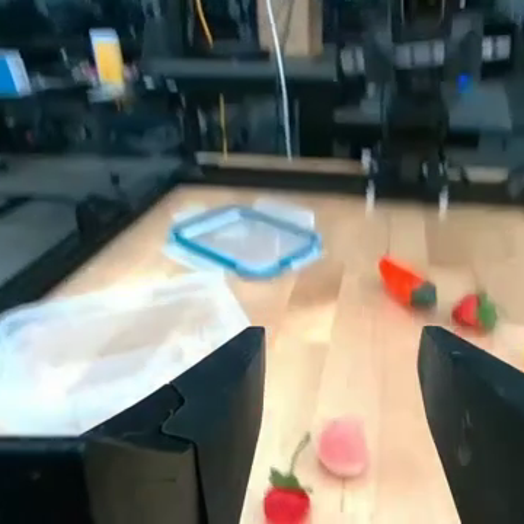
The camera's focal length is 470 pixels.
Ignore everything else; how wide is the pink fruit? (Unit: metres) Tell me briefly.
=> Something like 0.030 meters.
